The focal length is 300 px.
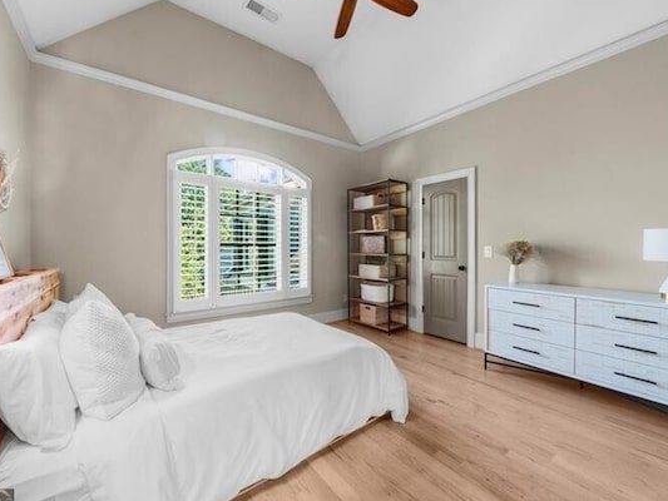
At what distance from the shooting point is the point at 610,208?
103 inches

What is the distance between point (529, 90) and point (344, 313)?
12.3 ft

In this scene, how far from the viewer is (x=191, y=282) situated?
349cm

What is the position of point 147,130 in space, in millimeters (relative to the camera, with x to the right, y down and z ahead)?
(-1999, -1283, 3218)

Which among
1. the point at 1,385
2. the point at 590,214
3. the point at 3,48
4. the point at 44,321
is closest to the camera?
the point at 1,385

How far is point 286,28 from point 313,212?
234cm

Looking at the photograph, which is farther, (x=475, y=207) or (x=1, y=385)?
(x=475, y=207)

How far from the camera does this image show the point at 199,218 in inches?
139

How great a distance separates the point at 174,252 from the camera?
133 inches

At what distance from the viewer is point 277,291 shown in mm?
4170

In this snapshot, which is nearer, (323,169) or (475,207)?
(475,207)

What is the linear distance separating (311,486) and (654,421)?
2.41 m

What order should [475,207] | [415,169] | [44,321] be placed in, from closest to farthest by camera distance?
[44,321] → [475,207] → [415,169]

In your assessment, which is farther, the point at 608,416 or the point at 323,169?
the point at 323,169

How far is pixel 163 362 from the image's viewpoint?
1465 millimetres

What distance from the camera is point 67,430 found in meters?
1.14

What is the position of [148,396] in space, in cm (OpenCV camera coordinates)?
(-85, 67, 139)

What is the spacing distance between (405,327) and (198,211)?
3.22 m

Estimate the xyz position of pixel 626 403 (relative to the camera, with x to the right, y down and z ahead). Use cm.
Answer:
(227, 119, 230)

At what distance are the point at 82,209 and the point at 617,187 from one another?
4908 mm

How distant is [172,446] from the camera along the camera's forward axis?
1273 mm

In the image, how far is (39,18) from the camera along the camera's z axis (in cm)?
242

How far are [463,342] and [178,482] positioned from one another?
3.33m
